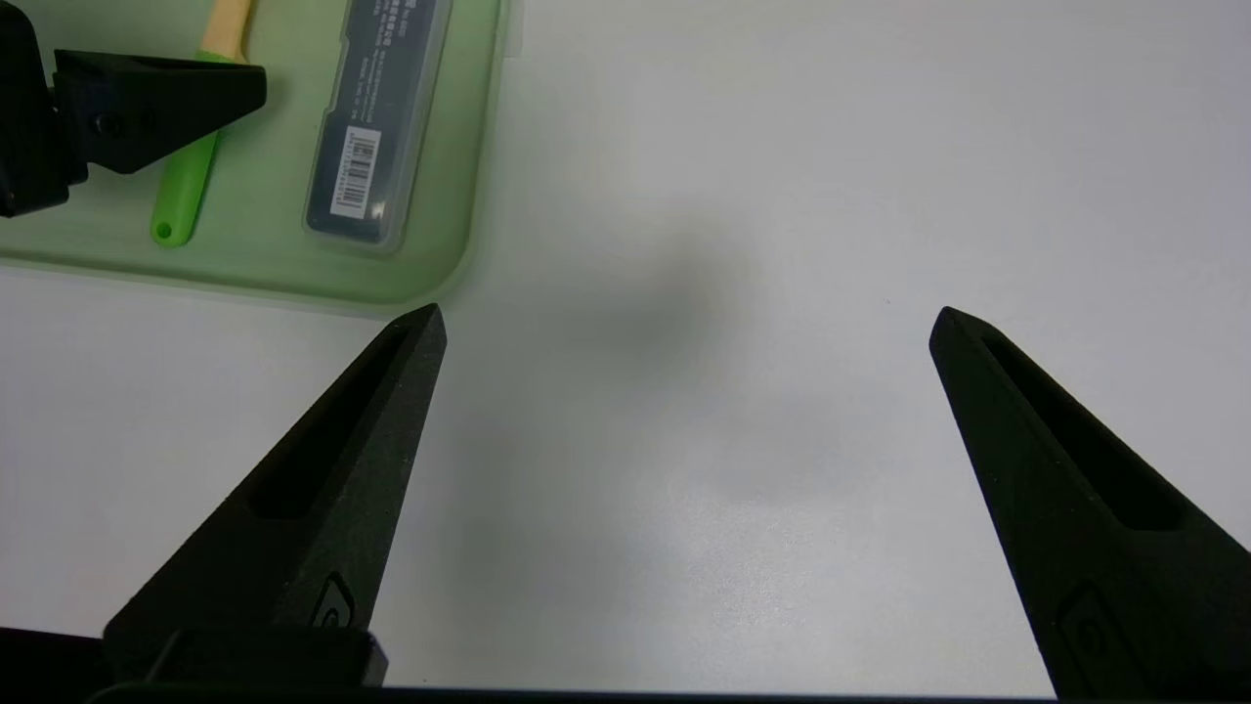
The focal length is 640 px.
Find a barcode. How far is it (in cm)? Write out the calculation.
Position in the image: (358, 159)
Edges: (346, 216), (363, 128)
Apparent size = sqrt((363 - 346)^2 + (216 - 128)^2) = 90 px
Actual size: about 3.4 cm
Distance from the camera = focal length * actual size / apparent size = 640 * 3.4 / 90 = 24.2 cm
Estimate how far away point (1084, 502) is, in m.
0.075
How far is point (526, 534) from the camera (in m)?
0.252
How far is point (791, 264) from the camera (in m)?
0.255
